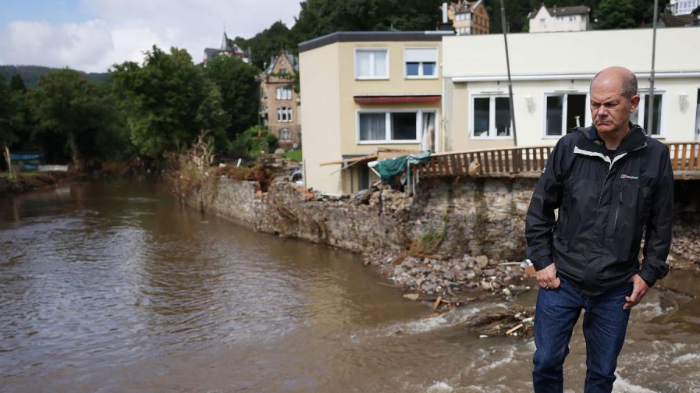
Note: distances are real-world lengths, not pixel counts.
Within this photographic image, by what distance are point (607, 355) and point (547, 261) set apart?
71 centimetres

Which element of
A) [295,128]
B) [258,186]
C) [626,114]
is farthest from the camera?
[295,128]

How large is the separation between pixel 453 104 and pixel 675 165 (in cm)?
794

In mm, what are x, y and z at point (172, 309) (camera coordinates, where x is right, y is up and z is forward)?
(-4749, -3008, 13359)

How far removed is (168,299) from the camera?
14132 millimetres

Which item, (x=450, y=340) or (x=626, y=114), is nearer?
(x=626, y=114)

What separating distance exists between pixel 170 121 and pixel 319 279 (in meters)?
26.5

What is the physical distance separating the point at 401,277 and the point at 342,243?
174 inches

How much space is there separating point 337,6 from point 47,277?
120 ft

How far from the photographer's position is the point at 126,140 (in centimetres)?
5236

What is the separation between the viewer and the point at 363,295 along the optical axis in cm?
1369

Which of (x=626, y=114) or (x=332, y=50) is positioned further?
(x=332, y=50)

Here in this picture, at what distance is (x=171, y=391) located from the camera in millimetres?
8954

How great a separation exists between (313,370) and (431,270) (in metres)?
6.06

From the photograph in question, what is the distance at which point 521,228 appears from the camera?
582 inches

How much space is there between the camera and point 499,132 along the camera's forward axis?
1862 cm

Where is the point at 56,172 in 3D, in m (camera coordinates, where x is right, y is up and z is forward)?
(-26.35, 2.14, 44.88)

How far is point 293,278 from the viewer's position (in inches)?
614

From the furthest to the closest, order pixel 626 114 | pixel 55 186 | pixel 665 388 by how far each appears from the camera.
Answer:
1. pixel 55 186
2. pixel 665 388
3. pixel 626 114

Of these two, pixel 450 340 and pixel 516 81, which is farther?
pixel 516 81

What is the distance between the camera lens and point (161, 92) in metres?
37.9

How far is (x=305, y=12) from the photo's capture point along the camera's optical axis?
51010 millimetres

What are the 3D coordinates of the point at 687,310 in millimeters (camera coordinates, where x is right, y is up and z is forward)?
(7520, -2549, 11159)
